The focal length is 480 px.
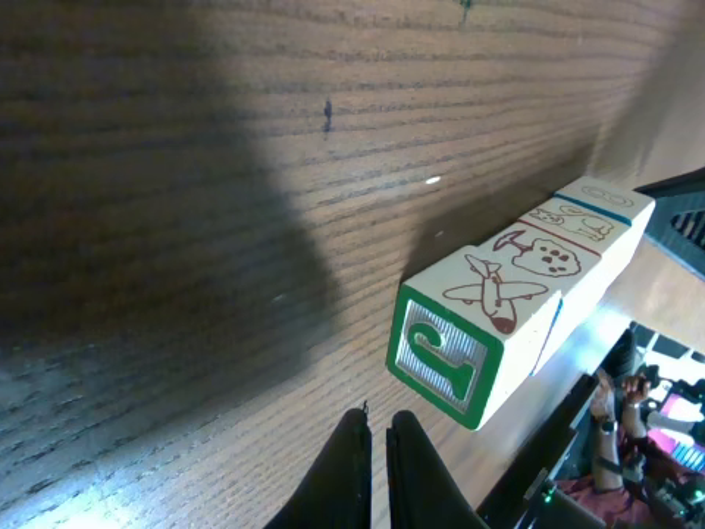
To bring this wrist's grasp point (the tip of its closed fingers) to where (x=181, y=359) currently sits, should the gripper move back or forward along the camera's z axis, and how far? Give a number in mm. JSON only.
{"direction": "back", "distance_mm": 20}

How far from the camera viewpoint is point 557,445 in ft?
1.553

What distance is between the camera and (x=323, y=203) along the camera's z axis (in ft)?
0.273

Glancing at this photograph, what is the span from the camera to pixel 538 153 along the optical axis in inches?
5.78

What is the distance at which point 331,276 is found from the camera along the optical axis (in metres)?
0.094

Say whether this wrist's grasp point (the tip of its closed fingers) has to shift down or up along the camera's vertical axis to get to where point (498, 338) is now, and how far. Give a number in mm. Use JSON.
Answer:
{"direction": "up", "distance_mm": 18}

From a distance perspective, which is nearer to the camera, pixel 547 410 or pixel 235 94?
pixel 235 94

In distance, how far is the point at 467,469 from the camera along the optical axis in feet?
0.929

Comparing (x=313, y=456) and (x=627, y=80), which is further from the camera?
(x=627, y=80)

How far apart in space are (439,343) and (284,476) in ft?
0.161

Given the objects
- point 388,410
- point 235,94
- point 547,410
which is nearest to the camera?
point 235,94

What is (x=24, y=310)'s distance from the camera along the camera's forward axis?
0.179ft

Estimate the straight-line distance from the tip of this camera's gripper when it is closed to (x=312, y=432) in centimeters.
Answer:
2.6

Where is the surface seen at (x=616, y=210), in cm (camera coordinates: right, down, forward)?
(9.2, -1.9, 16.1)

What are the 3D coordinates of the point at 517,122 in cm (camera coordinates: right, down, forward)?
(4.5, -3.8, 12.6)

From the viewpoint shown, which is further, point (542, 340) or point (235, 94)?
point (542, 340)

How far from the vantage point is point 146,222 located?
0.199ft

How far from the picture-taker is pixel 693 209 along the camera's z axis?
18.2 centimetres

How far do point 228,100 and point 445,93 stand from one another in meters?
0.051

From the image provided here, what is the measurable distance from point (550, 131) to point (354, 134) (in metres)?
0.092

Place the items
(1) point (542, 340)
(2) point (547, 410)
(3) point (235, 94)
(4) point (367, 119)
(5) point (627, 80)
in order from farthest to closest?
(2) point (547, 410) → (5) point (627, 80) → (1) point (542, 340) → (4) point (367, 119) → (3) point (235, 94)

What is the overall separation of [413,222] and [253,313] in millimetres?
44

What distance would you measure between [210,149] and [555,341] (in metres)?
0.112

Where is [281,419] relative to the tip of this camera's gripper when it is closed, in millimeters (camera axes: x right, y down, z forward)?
(-20, -1, 8)

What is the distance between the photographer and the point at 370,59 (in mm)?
77

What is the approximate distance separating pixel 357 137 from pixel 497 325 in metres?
0.052

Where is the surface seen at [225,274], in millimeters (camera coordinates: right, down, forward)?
(-19, 1, 74)
